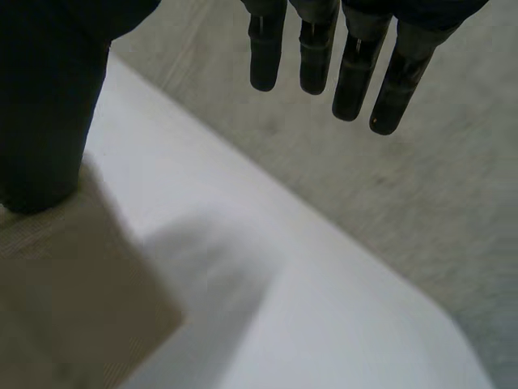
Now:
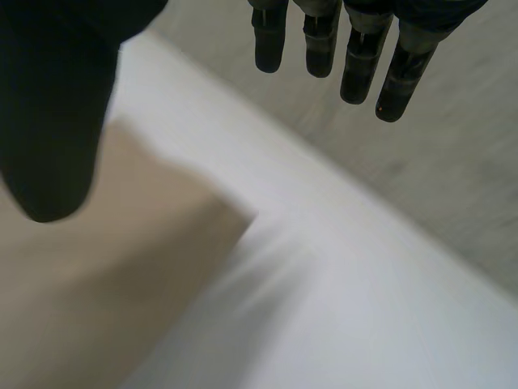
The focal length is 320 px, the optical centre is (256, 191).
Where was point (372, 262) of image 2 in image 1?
[235, 226]
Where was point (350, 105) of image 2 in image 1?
[221, 54]
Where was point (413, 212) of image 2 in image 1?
[289, 177]
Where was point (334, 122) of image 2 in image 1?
[205, 74]
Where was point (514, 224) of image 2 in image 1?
[383, 185]
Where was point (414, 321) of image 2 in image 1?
[279, 288]
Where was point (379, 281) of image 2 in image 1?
[240, 246]
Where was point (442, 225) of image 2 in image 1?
[318, 190]
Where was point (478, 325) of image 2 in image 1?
[348, 289]
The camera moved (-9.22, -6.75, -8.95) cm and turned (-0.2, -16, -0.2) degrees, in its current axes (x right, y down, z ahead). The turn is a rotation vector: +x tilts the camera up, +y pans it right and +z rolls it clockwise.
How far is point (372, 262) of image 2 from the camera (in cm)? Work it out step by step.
In image 1: (235, 226)
Lens distortion: small
With the camera's turn undone = (235, 226) rotated by (0.2, 16, 0.2) degrees = (325, 226)
Disparity in x = 325 - 372 = -47 px
Pixels from centre = 325 - 256 = 69 px
Depth = (focal length · move right - pixels from centre · move ahead) / disparity = (320 · (-9.22) - 69 · (-8.95)) / (-47) = (-2950.4 - (-617.55)) / (-47) = -2332.85 / (-47) = 49.6 cm
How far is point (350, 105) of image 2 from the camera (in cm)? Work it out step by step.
In image 1: (221, 54)
Lens distortion: small
With the camera's turn undone = (221, 54) rotated by (0.2, 16, 0.2) degrees = (312, 51)
Disparity in y = 51 - 105 = -54 px
Pixels from centre = 51 - 191 = -140 px
Depth = (focal length · move down - pixels from centre · move ahead) / disparity = (320 · (-6.75) - (-140) · (-8.95)) / (-54) = (-2160 - 1253) / (-54) = -3413 / (-54) = 63.2 cm
